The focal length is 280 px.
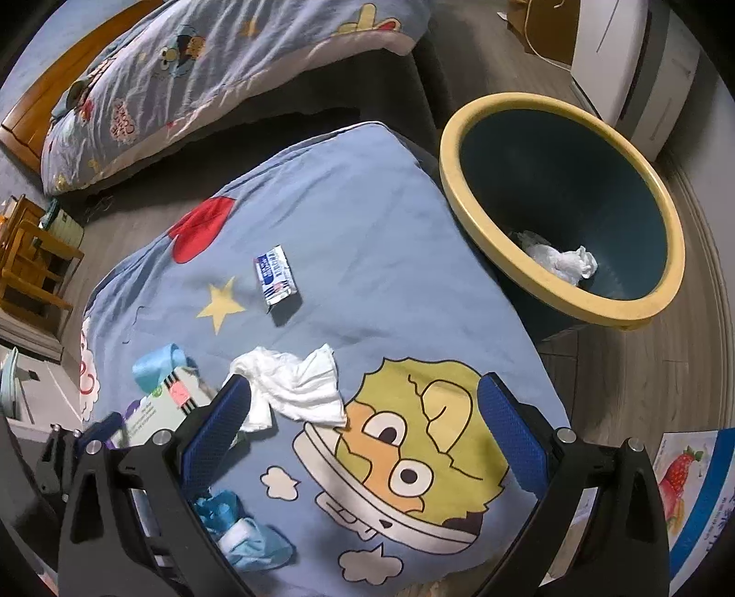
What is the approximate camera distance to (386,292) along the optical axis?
198 mm

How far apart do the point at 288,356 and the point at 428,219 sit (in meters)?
0.15

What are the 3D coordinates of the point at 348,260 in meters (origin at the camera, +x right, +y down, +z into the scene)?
(-0.011, -0.031, 0.214)

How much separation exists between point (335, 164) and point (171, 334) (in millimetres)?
232

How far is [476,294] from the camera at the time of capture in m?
0.18

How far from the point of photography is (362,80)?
0.35m

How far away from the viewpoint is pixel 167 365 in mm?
187

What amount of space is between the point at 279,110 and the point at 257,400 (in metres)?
0.53

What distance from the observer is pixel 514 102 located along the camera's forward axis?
0.705 ft

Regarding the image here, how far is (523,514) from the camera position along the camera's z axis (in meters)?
0.12

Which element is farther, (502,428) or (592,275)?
(592,275)

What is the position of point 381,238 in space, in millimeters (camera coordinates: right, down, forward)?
(13, -48, 213)

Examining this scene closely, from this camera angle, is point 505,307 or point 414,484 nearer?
point 414,484

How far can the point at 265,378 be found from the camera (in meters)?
0.18

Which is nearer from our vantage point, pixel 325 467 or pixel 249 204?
pixel 325 467

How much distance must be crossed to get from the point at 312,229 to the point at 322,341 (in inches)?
3.81

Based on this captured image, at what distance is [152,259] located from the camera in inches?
10.16

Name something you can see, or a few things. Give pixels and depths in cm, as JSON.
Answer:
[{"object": "blue cartoon-print cushion", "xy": [367, 193], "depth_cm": 22.9}, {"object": "crumpled white tissue", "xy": [299, 391], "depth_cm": 17.9}, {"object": "yellow-rimmed dark bin", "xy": [565, 302], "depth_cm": 14.2}, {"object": "small blue-and-white wrapper", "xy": [275, 274], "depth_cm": 21.1}]
